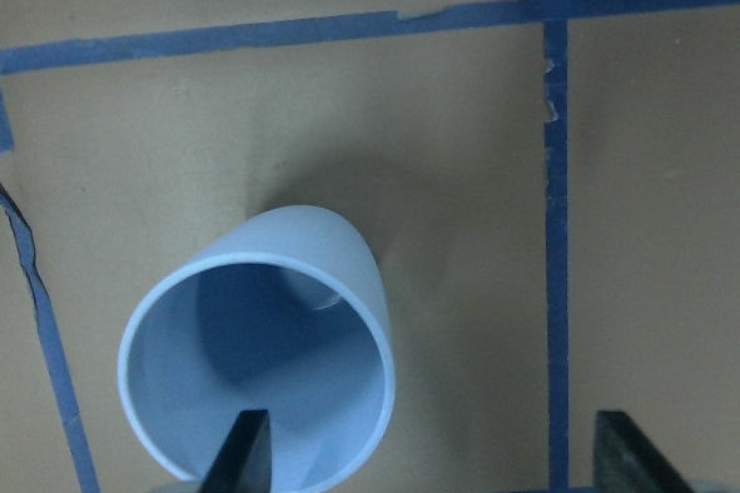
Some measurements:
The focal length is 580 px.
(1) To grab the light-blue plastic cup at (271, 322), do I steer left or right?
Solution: left
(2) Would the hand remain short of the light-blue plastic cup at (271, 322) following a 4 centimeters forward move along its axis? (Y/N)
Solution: Y
